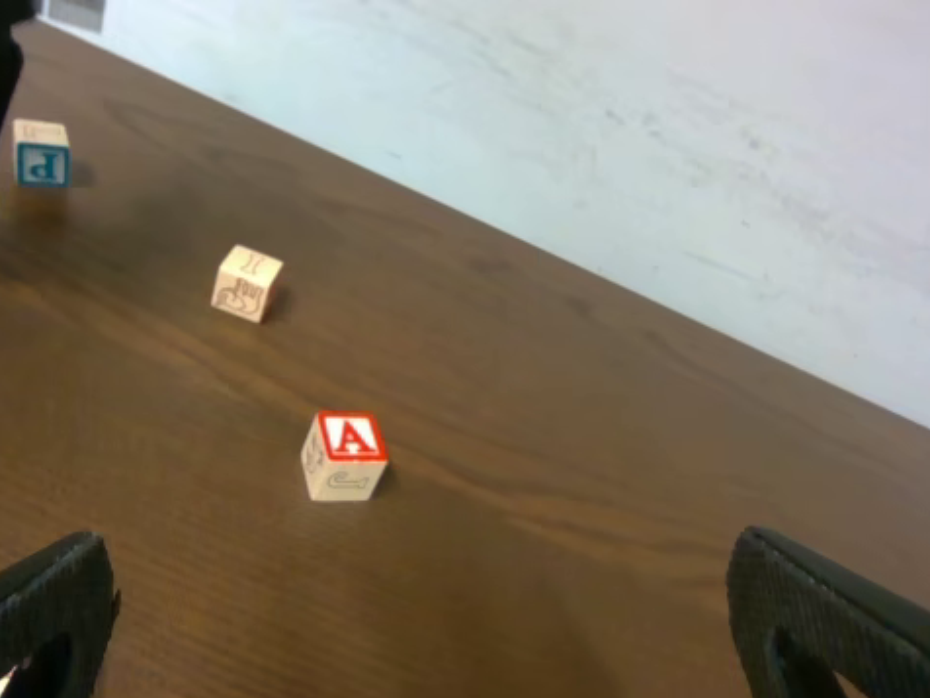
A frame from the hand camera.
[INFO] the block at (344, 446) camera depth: 28.9 cm.
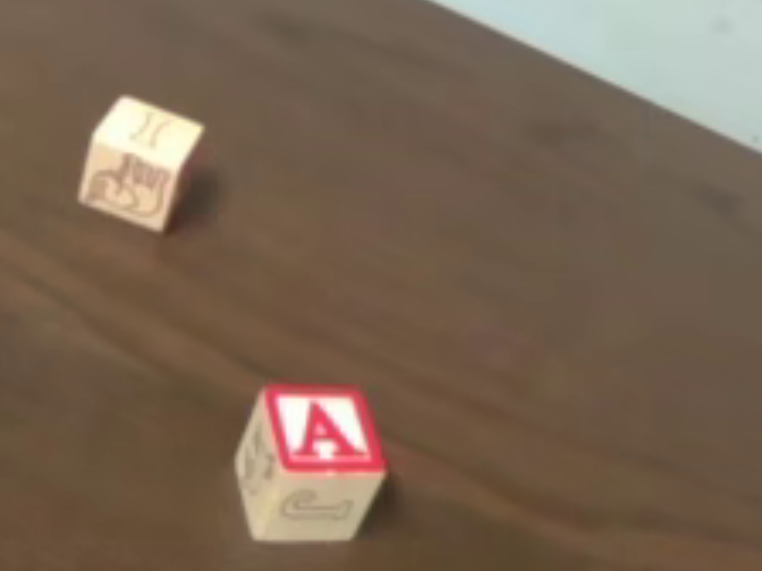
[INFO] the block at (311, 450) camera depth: 28.7 cm.
